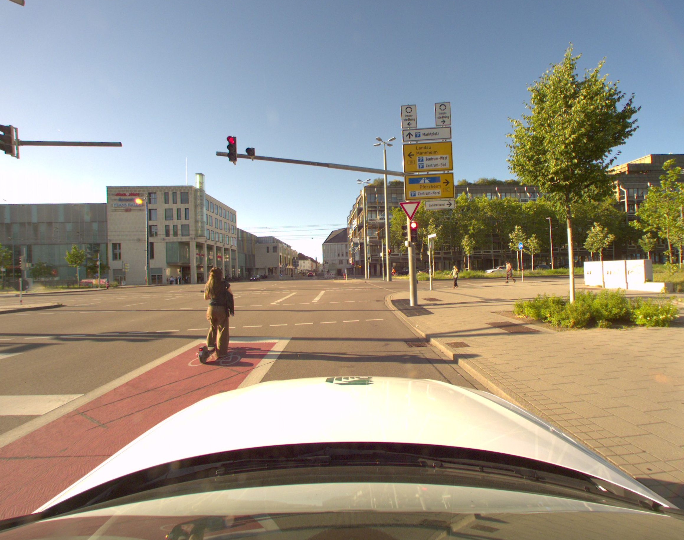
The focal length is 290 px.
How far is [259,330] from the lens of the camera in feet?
23.8

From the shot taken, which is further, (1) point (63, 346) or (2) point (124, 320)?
(2) point (124, 320)

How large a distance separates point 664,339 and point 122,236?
252ft

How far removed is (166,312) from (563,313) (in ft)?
41.3

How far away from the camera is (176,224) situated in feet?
203

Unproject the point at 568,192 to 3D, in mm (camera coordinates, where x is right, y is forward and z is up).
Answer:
(5781, 7195, 1938)

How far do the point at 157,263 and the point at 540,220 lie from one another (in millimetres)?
81051

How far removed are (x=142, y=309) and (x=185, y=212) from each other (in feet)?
192

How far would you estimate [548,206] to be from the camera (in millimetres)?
7476

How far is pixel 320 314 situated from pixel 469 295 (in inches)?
324

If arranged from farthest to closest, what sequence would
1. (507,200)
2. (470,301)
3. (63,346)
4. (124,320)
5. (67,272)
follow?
(67,272)
(507,200)
(470,301)
(124,320)
(63,346)

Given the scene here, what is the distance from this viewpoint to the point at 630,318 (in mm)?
6232

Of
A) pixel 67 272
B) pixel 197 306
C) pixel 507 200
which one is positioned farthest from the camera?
pixel 67 272

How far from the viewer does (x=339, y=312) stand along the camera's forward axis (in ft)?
32.9

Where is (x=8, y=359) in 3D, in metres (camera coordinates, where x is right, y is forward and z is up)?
(-5.92, 5.17, -1.57)

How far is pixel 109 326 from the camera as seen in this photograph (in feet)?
27.5

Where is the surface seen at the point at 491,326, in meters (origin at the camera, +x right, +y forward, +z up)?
(3.50, 6.63, -1.31)

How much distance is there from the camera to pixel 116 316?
1010 centimetres

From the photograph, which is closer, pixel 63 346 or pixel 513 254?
pixel 63 346

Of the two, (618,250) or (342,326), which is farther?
(618,250)

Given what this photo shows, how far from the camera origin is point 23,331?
759cm

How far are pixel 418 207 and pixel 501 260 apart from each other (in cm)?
6764

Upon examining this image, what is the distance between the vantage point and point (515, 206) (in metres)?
56.2
